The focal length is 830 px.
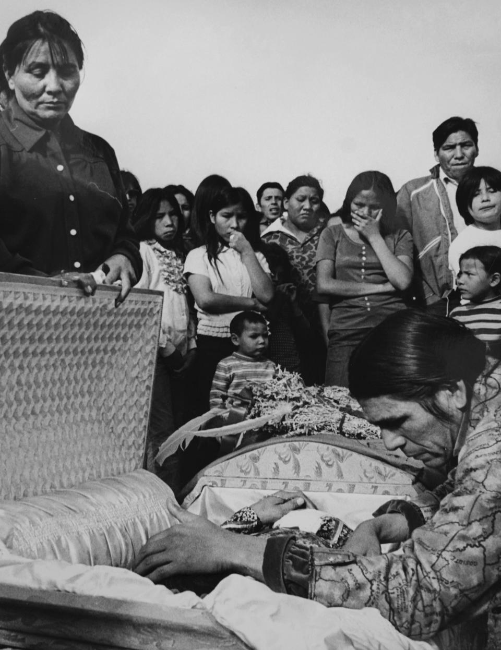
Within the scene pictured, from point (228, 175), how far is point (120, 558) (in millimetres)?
1517

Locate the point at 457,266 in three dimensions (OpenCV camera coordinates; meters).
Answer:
(0.75, -0.21, 3.01)

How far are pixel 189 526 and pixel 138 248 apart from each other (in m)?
1.46

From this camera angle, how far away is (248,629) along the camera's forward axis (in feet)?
4.31

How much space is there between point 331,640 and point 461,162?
2.01 metres

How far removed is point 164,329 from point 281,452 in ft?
2.58

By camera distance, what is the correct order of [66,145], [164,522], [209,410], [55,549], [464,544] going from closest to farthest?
[464,544]
[55,549]
[164,522]
[66,145]
[209,410]

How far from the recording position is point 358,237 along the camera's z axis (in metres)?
3.10

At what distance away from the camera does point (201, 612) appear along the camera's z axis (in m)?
1.35

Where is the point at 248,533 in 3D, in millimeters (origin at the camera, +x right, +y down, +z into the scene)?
(-6, 560, 2223)

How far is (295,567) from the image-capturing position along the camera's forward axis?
4.87ft

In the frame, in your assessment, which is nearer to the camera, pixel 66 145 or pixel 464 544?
pixel 464 544

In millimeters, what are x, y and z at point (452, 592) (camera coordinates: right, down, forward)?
(346, 458, 1422)

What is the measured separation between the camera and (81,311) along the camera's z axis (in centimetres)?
214

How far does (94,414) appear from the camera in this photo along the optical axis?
2.32m

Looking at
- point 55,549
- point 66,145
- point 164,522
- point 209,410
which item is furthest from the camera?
point 209,410

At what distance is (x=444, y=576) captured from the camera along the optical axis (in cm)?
142

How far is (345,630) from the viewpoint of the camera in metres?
1.33

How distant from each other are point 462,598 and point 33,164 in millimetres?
1866

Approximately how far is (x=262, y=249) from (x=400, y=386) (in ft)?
5.90

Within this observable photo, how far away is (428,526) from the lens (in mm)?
1471

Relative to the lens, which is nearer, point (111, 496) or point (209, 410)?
point (111, 496)
